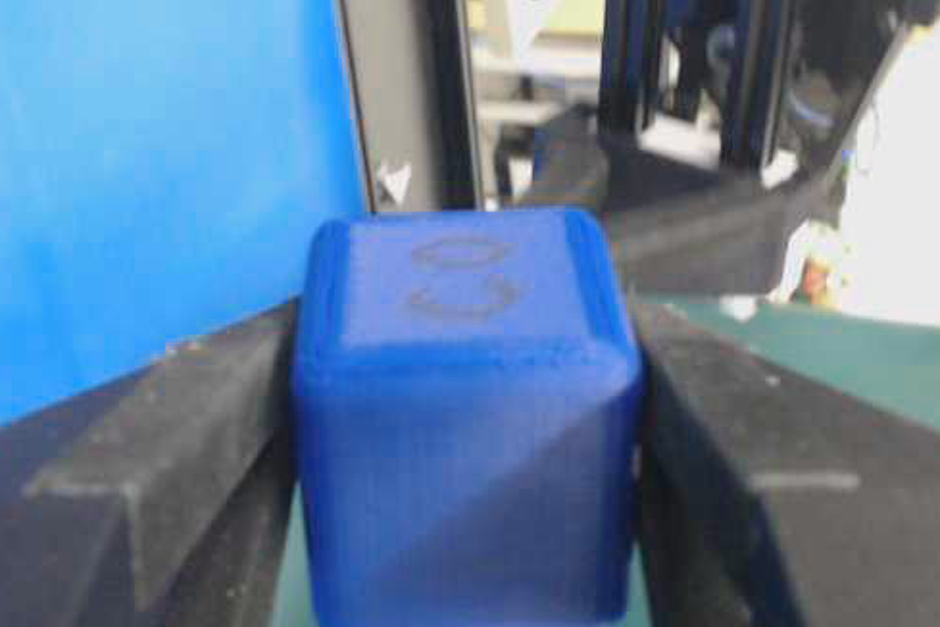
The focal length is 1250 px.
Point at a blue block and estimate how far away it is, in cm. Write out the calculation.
Pixel: (470, 370)
Edge pixels: (299, 433), (636, 413)
Apparent size = sqrt((636 - 299)^2 + (433 - 413)^2) = 338 px
Physical size: about 3.5 cm
Depth = focal length * physical size / apparent size = 1250 * 3.5 / 338 = 12.9 cm
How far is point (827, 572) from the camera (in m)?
0.081
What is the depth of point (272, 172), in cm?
63.5
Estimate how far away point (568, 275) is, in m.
0.140
